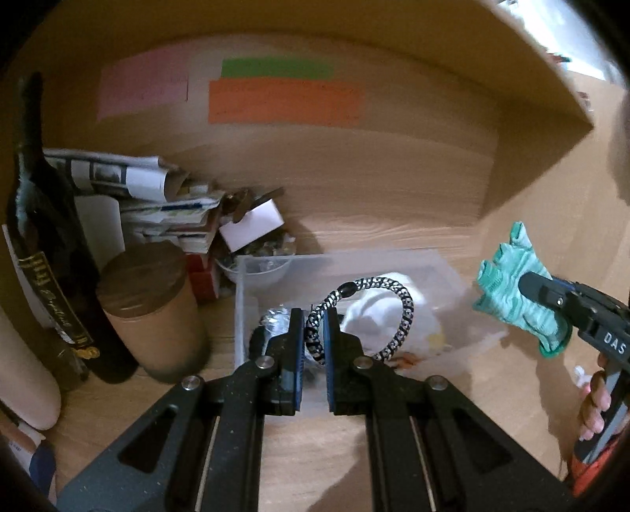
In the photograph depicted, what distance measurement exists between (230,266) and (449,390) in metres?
0.26

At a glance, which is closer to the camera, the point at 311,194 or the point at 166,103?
the point at 166,103

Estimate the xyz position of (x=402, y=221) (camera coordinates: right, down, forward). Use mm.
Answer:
(151, -60, 403)

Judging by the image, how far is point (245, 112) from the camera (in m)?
0.26

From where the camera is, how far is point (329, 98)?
0.887 feet

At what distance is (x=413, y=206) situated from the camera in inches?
15.41

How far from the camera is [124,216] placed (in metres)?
0.18

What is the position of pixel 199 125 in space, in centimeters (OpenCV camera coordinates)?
(-14.9, -16.7, 25.2)

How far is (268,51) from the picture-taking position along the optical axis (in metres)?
0.22

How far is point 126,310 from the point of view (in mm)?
125

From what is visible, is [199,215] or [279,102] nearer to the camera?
[199,215]

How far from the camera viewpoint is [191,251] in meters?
0.23

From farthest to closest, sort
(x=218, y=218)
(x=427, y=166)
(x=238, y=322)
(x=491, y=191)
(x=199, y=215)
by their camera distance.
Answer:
(x=491, y=191) → (x=427, y=166) → (x=218, y=218) → (x=199, y=215) → (x=238, y=322)

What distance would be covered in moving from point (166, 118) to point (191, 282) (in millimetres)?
215

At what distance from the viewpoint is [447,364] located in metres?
0.17

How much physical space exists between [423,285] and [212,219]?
28.9 centimetres

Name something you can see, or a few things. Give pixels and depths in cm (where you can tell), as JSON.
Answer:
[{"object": "clear bin", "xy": [445, 272]}, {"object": "canister", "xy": [152, 315], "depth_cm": 13.7}, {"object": "desk", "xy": [394, 232], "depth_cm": 41.2}, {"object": "bottle", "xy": [51, 268]}]

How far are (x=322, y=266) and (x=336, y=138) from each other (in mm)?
177
